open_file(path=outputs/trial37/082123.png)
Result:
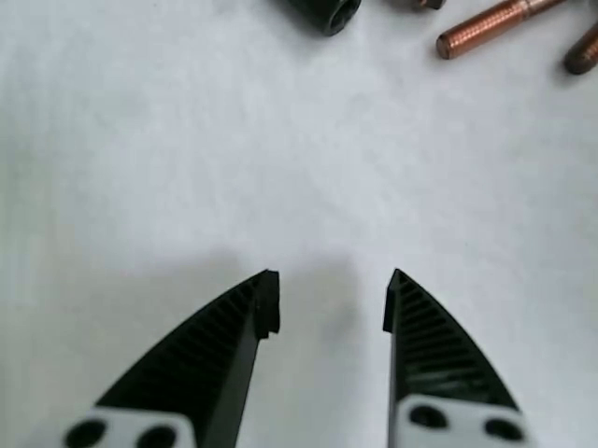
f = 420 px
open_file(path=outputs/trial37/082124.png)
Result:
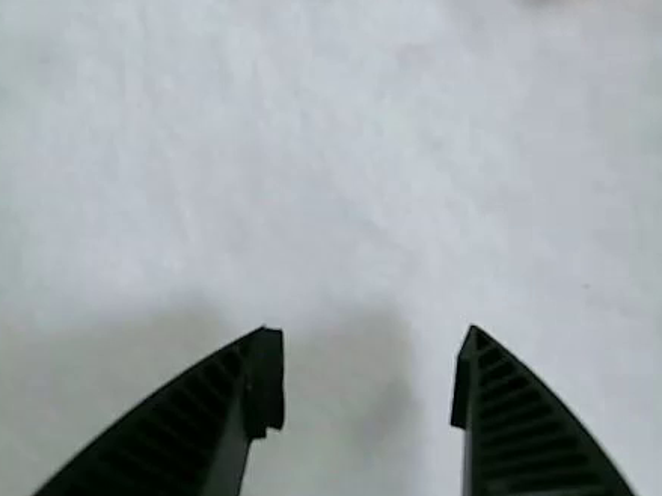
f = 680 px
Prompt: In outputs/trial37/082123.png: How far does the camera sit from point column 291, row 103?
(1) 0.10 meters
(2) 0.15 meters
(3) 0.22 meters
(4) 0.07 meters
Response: 2

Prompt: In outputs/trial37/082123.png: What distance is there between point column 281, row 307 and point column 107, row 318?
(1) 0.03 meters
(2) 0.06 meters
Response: 2

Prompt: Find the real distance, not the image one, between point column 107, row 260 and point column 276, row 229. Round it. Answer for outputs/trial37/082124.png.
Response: 0.04 meters

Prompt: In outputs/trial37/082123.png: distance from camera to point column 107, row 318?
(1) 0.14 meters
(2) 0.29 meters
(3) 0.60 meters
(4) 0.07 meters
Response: 1

